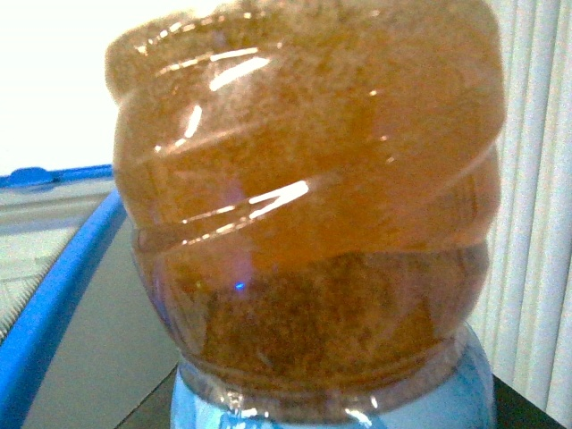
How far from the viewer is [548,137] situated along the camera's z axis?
331mm

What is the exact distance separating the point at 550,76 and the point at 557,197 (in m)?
0.112

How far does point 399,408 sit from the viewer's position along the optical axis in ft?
0.265

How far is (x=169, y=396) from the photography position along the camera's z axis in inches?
2.41

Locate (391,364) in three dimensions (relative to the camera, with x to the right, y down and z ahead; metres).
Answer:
(0.034, 0.047, 0.114)

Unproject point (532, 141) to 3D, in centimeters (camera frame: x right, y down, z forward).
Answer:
(24.5, -7.7, 35.1)

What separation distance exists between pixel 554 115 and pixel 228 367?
381mm

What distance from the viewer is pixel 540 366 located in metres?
0.383

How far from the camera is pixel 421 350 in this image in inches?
2.97

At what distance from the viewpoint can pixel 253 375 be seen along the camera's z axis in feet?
0.345

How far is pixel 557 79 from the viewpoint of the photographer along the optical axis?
31.4cm

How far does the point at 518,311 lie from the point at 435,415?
0.411 meters

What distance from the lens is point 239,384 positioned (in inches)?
3.27
